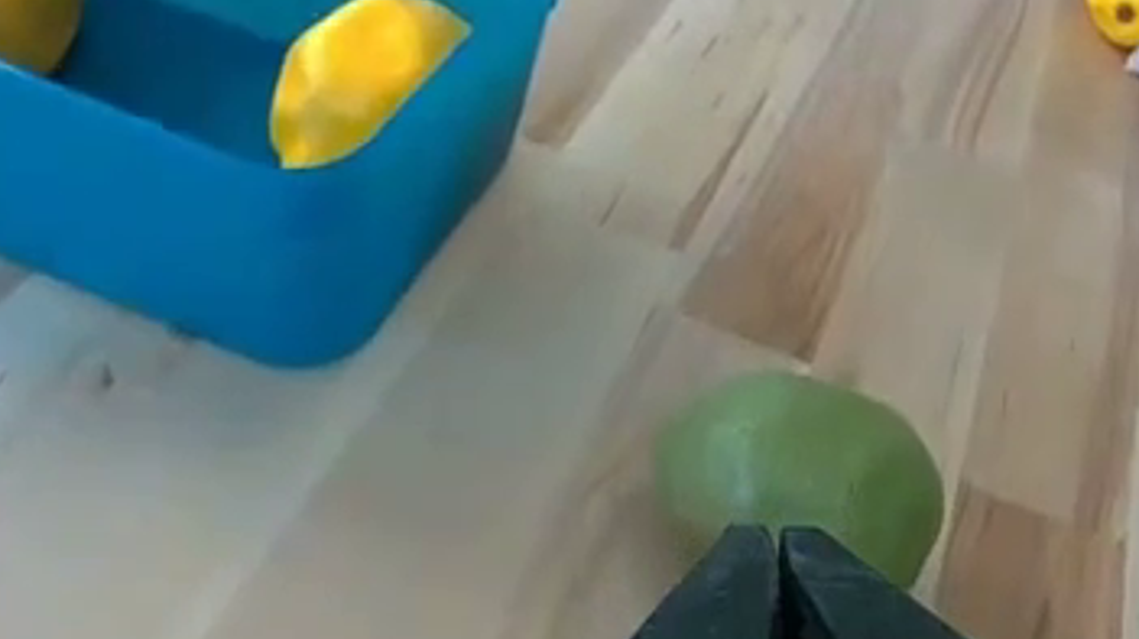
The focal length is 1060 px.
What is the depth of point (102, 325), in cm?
23.9
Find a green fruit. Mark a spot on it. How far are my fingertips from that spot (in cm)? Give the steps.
Where the fingertips would meet: at (785, 582), depth ≈ 11.0 cm
Green fruit: at (799, 468), depth ≈ 20.3 cm
Forward = object depth - fingertip depth = 20.3 - 11.0 = 9.3 cm
Right of the fingertips ≈ 1.1 cm
Down from the fingertips ≈ -0.6 cm
Straight-line distance = √(forward² + right² + down²) = √(9.3² + 1.1² + (-0.6)²) = 9.4 cm
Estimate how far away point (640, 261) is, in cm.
28.8
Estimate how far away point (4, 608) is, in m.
0.196
